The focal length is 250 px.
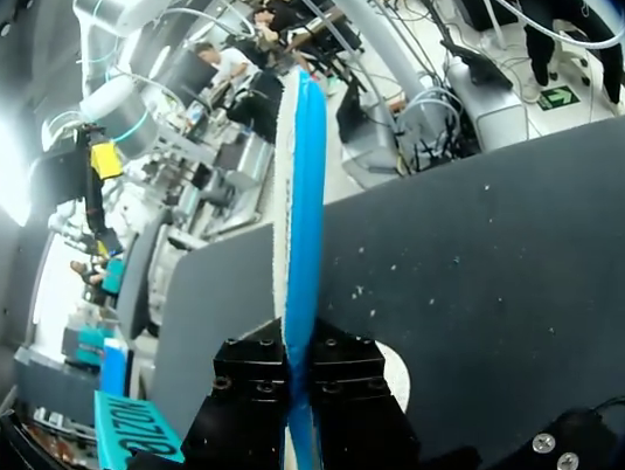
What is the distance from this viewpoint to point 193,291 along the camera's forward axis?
0.443 meters

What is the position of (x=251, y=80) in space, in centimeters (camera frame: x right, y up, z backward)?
(-50.3, 132.7, -177.3)

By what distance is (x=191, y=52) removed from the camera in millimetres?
1385

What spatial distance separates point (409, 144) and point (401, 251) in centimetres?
79.5

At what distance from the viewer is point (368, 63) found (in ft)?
5.684

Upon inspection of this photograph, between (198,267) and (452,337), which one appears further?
(198,267)

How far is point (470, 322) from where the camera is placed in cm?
13.7

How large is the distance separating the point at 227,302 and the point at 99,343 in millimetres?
1659

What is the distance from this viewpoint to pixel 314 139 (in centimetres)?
7.0

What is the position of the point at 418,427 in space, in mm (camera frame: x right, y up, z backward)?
(78, -136, -123)

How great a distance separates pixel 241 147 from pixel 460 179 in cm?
191.9

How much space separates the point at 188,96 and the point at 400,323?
89.26 inches

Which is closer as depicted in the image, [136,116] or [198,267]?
[136,116]

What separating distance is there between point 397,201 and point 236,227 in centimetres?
182.7

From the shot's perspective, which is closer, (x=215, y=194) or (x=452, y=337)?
(x=452, y=337)

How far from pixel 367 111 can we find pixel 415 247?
962mm

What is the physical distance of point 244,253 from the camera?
36.3 cm

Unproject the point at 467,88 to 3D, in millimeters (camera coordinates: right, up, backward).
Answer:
(585, 533, -659)

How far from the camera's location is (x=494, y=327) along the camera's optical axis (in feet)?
0.403

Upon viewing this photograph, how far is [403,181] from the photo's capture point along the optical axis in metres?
0.222

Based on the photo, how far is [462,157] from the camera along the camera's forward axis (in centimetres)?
80.4

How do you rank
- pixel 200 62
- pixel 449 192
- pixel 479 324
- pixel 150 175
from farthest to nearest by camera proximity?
pixel 150 175 → pixel 200 62 → pixel 449 192 → pixel 479 324

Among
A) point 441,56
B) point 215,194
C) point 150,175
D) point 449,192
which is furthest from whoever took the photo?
point 150,175
